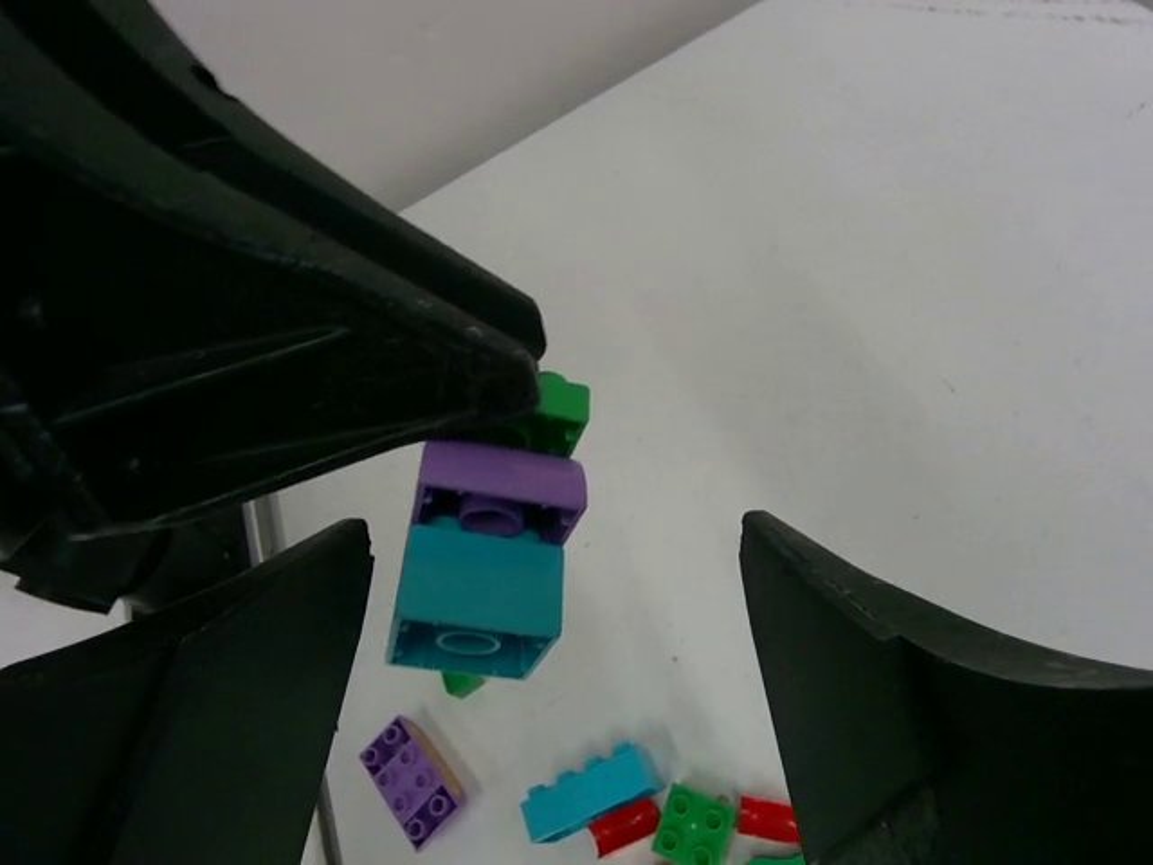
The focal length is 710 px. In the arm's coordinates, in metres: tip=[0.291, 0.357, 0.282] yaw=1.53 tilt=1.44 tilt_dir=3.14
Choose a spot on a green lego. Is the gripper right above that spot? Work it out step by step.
Green lego: pixel (694, 833)
Spot straight below the gripper: (555, 529)
Error right in the image ≈ -0.015 m, after correcting for the viewing angle (in raw pixels, the point is right of the landing spot)
Error up in the image ≈ -0.046 m
Image right, in the arm's axes = (cos(yaw), sin(yaw)) = (cos(1.53), sin(1.53)) = (0.041, 0.999)
Image up, in the arm's axes = (-sin(yaw), cos(yaw)) = (-0.999, 0.041)
Move = error right × image right + error up × image up = -0.015 × (0.041, 0.999) + (-0.046) × (-0.999, 0.041) = (0.045, -0.017) m
New position = tip + move = (0.291, 0.357) + (0.045, -0.017) = (0.336, 0.340) m
Distance to move = √(0.045² + (-0.017)²) = 0.048 m
Lined up (within 0.02 m)? 0.048 ≥ 0.02, so no
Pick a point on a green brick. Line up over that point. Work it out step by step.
Green brick: pixel (550, 431)
Spot straight below the gripper: (555, 529)
Error right in the image ≈ 0.003 m
Error up in the image ≈ 0.016 m
Image right, in the arm's axes = (cos(yaw), sin(yaw)) = (cos(1.53), sin(1.53)) = (0.041, 0.999)
Image up, in the arm's axes = (-sin(yaw), cos(yaw)) = (-0.999, 0.041)
Move = error right × image right + error up × image up = 0.003 × (0.041, 0.999) + 0.016 × (-0.999, 0.041) = (-0.016, 0.004) m
New position = tip + move = (0.291, 0.357) + (-0.016, 0.004) = (0.275, 0.361) m
Distance to move = √((-0.016)² + 0.004²) = 0.016 m
Lined up to begin with (within 0.02 m)? 0.016 < 0.02, so yes
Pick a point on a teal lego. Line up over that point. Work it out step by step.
Teal lego: pixel (478, 611)
Spot straight below the gripper: (555, 529)
Error right in the image ≈ -0.010 m
Error up in the image ≈ -0.020 m
Image right, in the arm's axes = (cos(yaw), sin(yaw)) = (cos(1.53), sin(1.53)) = (0.041, 0.999)
Image up, in the arm's axes = (-sin(yaw), cos(yaw)) = (-0.999, 0.041)
Move = error right × image right + error up × image up = -0.010 × (0.041, 0.999) + (-0.020) × (-0.999, 0.041) = (0.020, -0.011) m
New position = tip + move = (0.291, 0.357) + (0.020, -0.011) = (0.311, 0.346) m
Distance to move = √(0.020² + (-0.011)²) = 0.023 m
Lined up to begin with (within 0.02 m)? 0.023 ≥ 0.02, so no
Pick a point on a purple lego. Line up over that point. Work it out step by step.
Purple lego: pixel (415, 779)
Spot straight below the gripper: (555, 529)
Error right in the image ≈ -0.160 m
Error up in the image ≈ -0.017 m
Image right, in the arm's axes = (cos(yaw), sin(yaw)) = (cos(1.53), sin(1.53)) = (0.041, 0.999)
Image up, in the arm's axes = (-sin(yaw), cos(yaw)) = (-0.999, 0.041)
Move = error right × image right + error up × image up = -0.160 × (0.041, 0.999) + (-0.017) × (-0.999, 0.041) = (0.010, -0.161) m
New position = tip + move = (0.291, 0.357) + (0.010, -0.161) = (0.301, 0.196) m
Distance to move = √(0.010² + (-0.161)²) = 0.161 m
Lined up to begin with (within 0.02 m)? 0.161 ≥ 0.02, so no
